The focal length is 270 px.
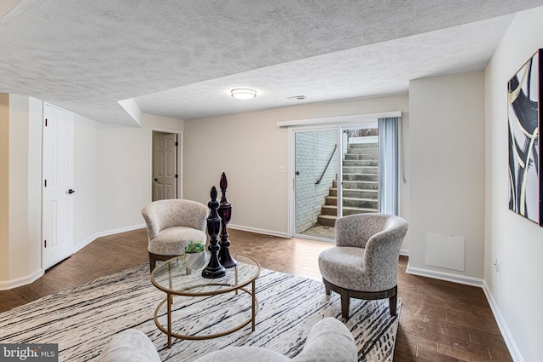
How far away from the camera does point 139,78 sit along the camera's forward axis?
2.51 metres

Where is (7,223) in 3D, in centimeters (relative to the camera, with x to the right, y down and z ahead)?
(-284, 46, 295)

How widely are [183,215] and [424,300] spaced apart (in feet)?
9.42

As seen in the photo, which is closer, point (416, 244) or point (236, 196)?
point (416, 244)

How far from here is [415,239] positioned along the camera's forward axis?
3281 mm

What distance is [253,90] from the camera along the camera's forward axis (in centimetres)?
388

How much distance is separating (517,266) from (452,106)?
1862mm

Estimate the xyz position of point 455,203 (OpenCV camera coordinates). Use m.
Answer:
(2.06, 0.26, 3.07)

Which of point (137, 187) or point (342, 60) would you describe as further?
point (137, 187)

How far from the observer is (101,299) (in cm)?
259

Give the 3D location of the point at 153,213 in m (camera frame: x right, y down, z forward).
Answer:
(-1.42, 0.39, 3.31)

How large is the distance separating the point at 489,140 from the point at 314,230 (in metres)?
3.03

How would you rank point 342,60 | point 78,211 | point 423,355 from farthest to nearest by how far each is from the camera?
1. point 78,211
2. point 342,60
3. point 423,355

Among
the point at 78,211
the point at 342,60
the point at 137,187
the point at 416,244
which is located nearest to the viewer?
the point at 342,60

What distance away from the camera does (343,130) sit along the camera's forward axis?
4.69m

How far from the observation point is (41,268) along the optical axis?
3238 millimetres

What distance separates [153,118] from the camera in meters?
5.68

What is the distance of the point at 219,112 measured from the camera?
18.0 ft

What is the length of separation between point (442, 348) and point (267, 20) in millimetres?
2428

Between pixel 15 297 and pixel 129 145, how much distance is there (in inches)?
127

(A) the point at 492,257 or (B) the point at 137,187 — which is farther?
(B) the point at 137,187

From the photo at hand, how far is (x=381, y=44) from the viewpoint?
2.42m

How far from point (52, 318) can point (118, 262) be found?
138cm
